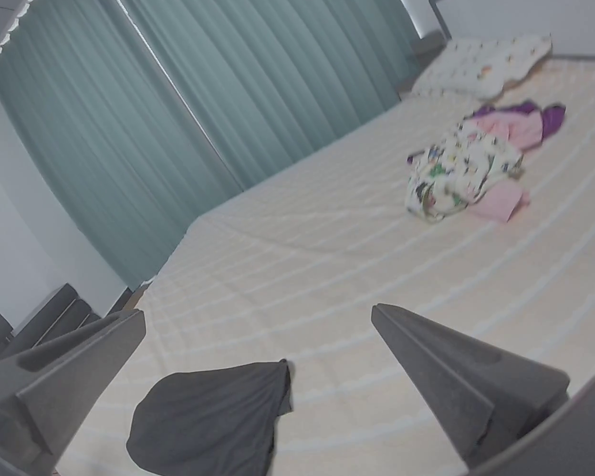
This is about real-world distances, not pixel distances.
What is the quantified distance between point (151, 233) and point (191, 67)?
1424mm

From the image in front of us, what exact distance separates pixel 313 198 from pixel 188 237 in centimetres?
81.1

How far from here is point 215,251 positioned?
96.6 cm

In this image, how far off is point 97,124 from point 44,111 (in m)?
0.64

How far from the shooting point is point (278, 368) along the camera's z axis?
1.315 feet

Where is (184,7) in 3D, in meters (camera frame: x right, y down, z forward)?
(-0.692, -1.501, 1.065)

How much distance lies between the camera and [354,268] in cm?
53.5

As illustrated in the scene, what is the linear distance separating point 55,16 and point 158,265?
8.004 feet

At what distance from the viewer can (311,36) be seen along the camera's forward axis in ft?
4.24

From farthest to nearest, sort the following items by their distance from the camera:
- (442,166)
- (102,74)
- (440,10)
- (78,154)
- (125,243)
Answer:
(125,243)
(78,154)
(102,74)
(440,10)
(442,166)

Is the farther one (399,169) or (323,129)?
(323,129)

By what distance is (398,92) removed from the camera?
1.56 m

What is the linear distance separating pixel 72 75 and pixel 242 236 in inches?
76.98

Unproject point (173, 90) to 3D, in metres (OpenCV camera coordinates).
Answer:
(-0.840, -1.002, 1.364)

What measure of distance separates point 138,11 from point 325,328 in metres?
2.10

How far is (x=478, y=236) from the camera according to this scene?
1.369 ft

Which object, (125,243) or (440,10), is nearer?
(440,10)

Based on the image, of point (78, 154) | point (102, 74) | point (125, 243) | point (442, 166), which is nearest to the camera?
point (442, 166)

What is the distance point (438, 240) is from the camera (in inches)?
18.45

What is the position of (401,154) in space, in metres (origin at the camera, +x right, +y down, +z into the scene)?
(0.363, -0.270, 0.802)

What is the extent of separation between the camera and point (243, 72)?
136.8 centimetres

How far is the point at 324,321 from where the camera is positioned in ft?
1.52
